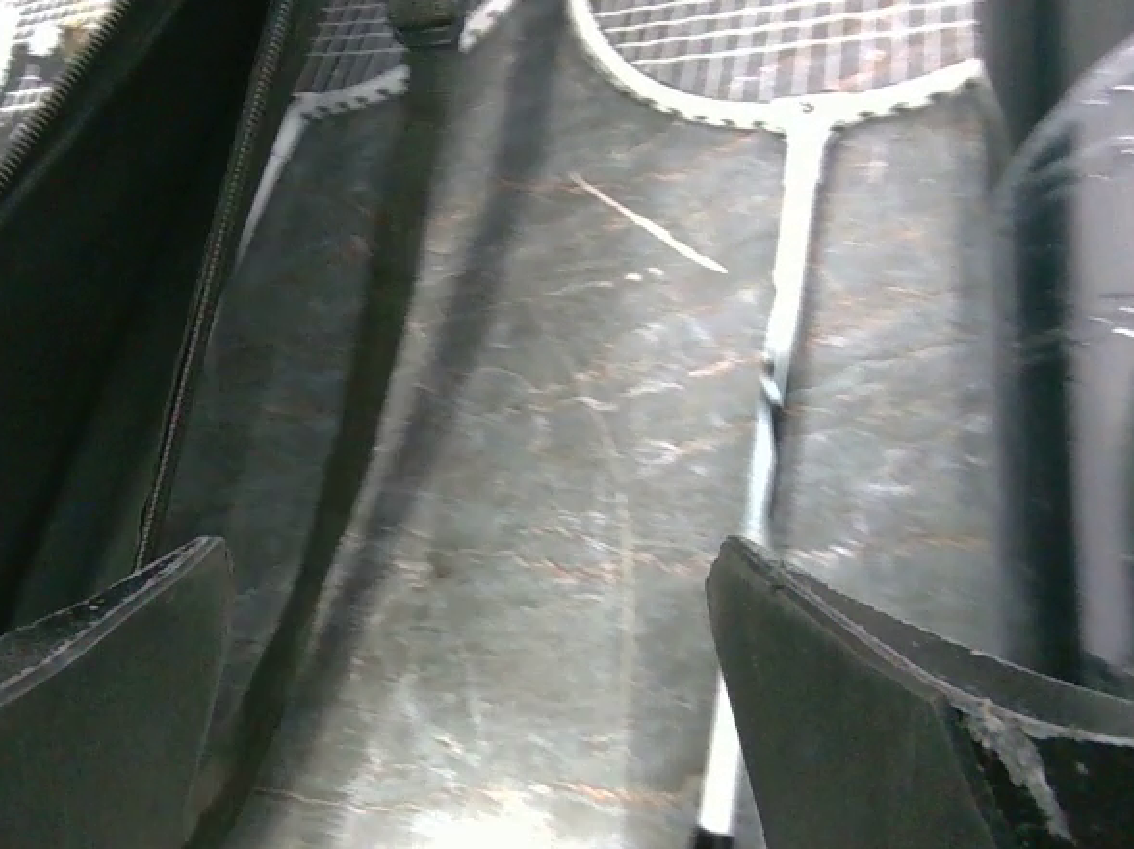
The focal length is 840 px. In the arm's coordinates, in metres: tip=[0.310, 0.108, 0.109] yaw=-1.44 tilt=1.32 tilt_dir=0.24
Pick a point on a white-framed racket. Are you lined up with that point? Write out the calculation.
White-framed racket: at (353, 76)
Where the gripper would land if lowered straight down: (611, 647)
Error right in the image ≈ -0.084 m
Error up in the image ≈ 0.232 m
Image right, in the arm's axes = (cos(yaw), sin(yaw)) = (cos(-1.44), sin(-1.44)) = (0.130, -0.991)
Image up, in the arm's axes = (-sin(yaw), cos(yaw)) = (0.991, 0.130)
Move = error right × image right + error up × image up = -0.084 × (0.130, -0.991) + 0.232 × (0.991, 0.130) = (0.219, 0.113) m
New position = tip + move = (0.310, 0.108) + (0.219, 0.113) = (0.529, 0.221) m
Distance to move = √(0.219² + 0.113²) = 0.246 m
Lined up (within 0.02 m)? 0.246 ≥ 0.02, so no
